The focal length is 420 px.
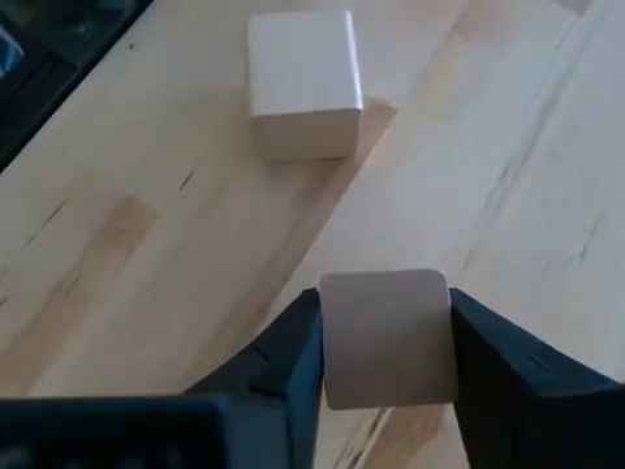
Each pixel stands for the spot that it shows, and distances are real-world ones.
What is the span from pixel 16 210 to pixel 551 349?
0.479 ft

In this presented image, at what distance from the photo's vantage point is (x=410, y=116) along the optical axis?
0.14 m

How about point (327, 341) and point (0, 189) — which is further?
point (0, 189)

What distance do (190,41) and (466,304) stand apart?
12.2 centimetres

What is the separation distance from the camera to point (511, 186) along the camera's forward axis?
129mm

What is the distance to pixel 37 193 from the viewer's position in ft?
0.43

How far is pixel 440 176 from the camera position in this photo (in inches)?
5.15

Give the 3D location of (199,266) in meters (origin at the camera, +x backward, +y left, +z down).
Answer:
(-0.126, 0.033, 0.009)

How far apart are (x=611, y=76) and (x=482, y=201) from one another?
0.07 m

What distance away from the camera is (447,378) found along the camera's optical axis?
86 mm

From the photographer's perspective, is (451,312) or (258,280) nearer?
(451,312)

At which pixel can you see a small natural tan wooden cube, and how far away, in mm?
(386, 336), 90 mm

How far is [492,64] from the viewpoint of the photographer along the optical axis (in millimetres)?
141

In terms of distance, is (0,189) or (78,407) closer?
(78,407)

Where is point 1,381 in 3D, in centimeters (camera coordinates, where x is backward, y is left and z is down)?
(-11.9, 8.4, 4.0)

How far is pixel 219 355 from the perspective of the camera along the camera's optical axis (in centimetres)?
11.9

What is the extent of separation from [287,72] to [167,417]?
0.307 ft

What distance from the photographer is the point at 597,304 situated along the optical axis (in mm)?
120
